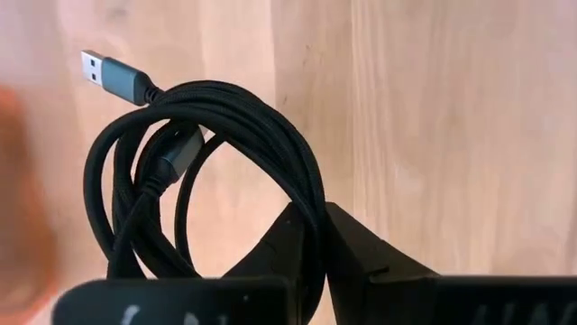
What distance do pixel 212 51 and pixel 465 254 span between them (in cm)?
21.8

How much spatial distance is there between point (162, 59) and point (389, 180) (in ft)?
0.556

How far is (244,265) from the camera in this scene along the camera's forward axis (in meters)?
0.061

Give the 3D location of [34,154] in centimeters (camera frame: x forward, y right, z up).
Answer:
(21.2, -18.8, 0.8)

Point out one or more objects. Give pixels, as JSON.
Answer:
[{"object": "loose coil", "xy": [207, 171]}]

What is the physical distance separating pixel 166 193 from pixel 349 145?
0.136m

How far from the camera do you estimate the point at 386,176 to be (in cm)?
19.4

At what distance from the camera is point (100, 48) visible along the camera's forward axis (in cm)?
19.4

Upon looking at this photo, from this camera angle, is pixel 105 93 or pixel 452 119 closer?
pixel 452 119

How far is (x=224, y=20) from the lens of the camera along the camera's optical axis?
0.182 m

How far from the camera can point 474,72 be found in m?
0.173

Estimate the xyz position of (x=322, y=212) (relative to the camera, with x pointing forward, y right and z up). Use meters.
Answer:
(0.091, 0.010, -0.015)

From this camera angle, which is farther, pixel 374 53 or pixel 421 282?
pixel 374 53

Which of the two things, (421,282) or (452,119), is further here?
(452,119)

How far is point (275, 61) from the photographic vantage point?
18.4cm

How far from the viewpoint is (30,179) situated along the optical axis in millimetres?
207

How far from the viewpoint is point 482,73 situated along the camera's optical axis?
6.80 inches

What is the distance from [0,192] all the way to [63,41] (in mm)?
107
